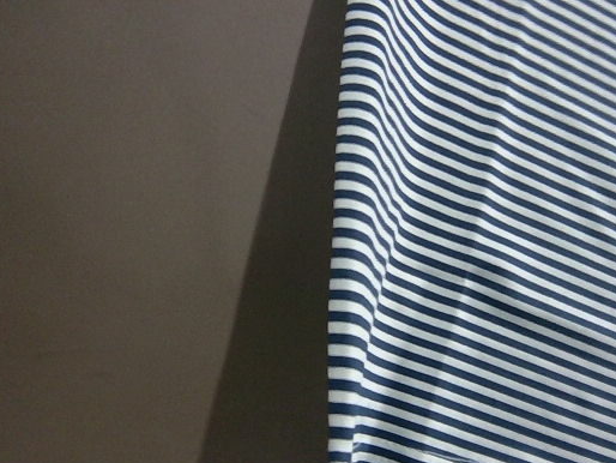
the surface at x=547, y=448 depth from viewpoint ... 0.25m
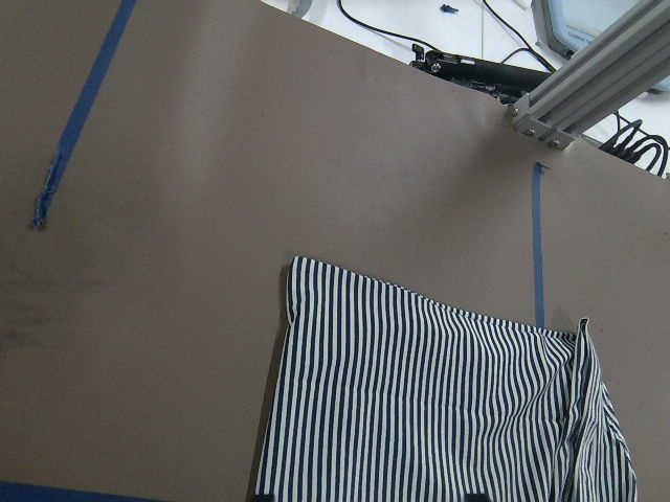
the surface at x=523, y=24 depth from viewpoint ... 0.76m
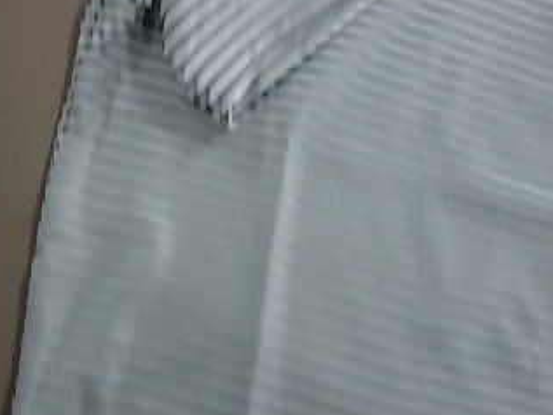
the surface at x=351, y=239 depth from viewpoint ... 0.33m
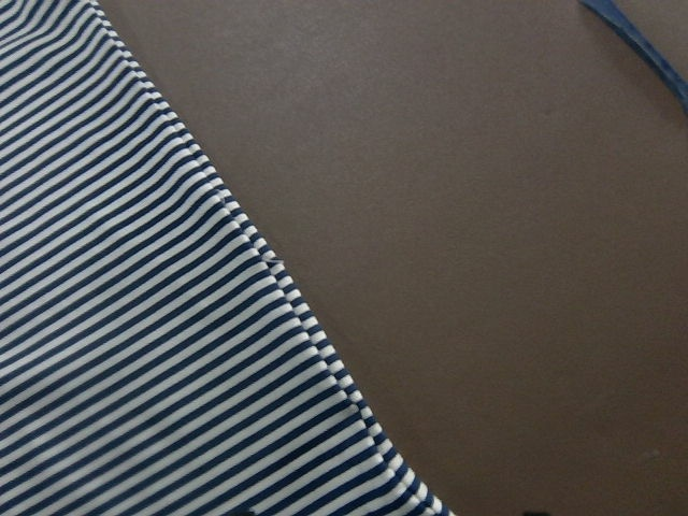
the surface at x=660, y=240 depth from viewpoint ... 0.18m
